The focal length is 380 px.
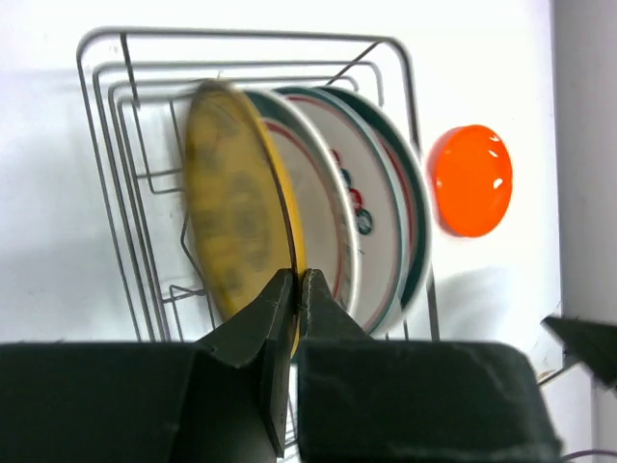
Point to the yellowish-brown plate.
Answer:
(232,227)

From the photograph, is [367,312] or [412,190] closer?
[412,190]

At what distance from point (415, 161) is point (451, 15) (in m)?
0.37

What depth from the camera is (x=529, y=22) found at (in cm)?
54.8

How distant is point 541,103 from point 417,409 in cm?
67.7

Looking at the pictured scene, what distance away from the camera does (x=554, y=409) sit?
25.30 inches

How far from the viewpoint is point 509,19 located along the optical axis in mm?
527

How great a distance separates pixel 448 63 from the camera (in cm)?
48.2

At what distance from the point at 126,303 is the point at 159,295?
0.092 ft

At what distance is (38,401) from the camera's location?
1.24 inches

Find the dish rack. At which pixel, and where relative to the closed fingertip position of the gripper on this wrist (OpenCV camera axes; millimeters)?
(241, 33), offset (-61, -213, 211)

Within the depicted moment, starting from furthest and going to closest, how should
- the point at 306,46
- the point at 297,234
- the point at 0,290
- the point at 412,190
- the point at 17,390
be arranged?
the point at 306,46, the point at 0,290, the point at 412,190, the point at 297,234, the point at 17,390

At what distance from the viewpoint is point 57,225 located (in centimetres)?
30.6

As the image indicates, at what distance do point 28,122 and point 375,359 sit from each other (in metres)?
0.36

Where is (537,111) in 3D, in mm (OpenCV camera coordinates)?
(345, -191, 568)

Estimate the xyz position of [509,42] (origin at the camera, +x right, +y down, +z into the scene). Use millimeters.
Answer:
(283, -276, 531)

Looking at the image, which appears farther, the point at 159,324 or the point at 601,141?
the point at 601,141

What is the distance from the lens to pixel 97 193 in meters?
0.32

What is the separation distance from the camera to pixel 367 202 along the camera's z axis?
0.813 ft
